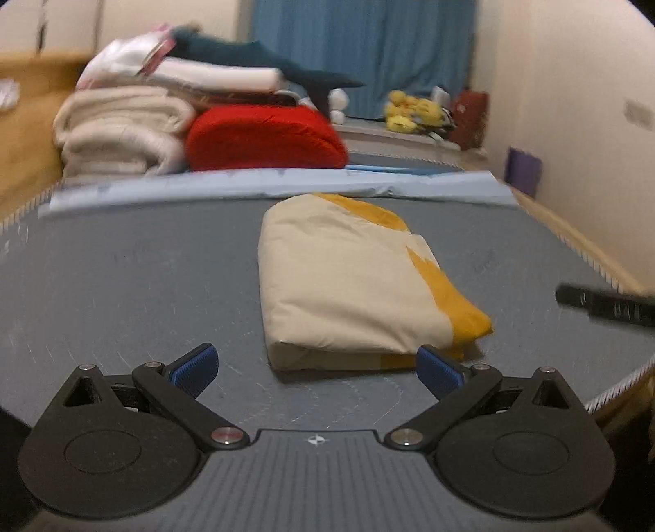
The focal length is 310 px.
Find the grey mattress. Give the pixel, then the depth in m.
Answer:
(131, 286), 0.456 m

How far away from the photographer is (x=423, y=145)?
1.498 meters

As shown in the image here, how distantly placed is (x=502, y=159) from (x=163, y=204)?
174.6 cm

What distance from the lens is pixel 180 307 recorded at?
1.414 ft

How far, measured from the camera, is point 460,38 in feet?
5.284

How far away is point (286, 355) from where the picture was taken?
13.24 inches

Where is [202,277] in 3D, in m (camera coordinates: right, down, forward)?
(-0.213, 0.009, 0.504)

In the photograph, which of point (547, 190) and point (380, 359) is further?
point (547, 190)

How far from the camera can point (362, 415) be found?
1.034 feet

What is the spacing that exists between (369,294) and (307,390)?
0.148 m

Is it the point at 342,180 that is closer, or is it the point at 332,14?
the point at 342,180

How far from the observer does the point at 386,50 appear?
1724 mm

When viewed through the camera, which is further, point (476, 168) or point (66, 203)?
point (476, 168)

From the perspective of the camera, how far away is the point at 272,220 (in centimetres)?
53.9

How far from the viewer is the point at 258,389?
1.087 ft

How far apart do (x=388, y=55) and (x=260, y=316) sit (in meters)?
2.179

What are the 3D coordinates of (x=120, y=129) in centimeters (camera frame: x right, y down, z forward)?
(-73.0, -51.4, 81.7)

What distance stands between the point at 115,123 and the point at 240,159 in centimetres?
52.8
